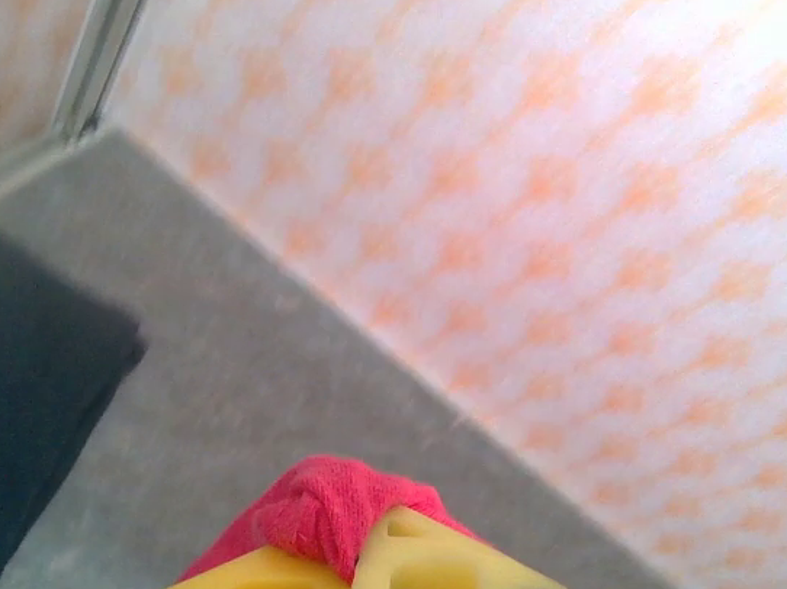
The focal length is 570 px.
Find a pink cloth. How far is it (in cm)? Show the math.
Pixel: (318, 512)
Edge pixels: (330, 566), (331, 457)
Apparent span = √((331 - 330)² + (566 - 457)²) = 109 px
Actual span ≈ 1.5 cm
Depth = focal length · actual span / apparent span = 570 · 1.5 / 109 = 7.8 cm
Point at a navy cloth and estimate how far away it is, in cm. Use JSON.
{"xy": [9, 363], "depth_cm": 41.3}
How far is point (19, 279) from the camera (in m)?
0.440
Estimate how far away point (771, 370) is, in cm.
62.4
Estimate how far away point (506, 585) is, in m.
0.066
